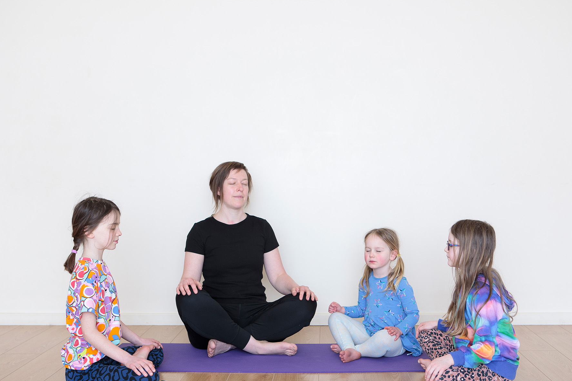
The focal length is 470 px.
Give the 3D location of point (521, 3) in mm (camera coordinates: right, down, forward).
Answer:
(1403, -1116, 2765)

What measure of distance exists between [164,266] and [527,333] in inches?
84.4

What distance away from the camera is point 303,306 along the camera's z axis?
2.32 m

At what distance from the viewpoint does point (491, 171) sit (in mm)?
2791

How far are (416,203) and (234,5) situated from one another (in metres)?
1.61

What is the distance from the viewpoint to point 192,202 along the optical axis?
2869 millimetres

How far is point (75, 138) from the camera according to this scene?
290 cm

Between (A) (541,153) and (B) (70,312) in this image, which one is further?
(A) (541,153)

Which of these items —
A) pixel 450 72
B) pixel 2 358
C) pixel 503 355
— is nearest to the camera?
pixel 503 355

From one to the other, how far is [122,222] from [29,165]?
68cm

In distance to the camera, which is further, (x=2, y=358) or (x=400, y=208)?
(x=400, y=208)

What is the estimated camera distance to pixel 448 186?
9.17 ft

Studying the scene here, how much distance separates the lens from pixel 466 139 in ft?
9.16

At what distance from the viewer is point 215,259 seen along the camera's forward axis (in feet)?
8.16

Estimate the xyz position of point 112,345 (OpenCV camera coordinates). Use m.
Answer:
(-0.69, 0.61, 1.87)

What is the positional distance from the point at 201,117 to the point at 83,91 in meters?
0.74

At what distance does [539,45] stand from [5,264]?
11.6 ft

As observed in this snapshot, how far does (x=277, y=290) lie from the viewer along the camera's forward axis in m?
2.59

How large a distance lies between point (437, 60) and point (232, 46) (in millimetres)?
1225

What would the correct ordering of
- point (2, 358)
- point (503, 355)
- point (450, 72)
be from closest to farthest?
point (503, 355) → point (2, 358) → point (450, 72)

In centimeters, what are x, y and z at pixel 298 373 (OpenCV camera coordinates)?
(5, 81, 206)

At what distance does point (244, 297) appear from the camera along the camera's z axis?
8.09ft
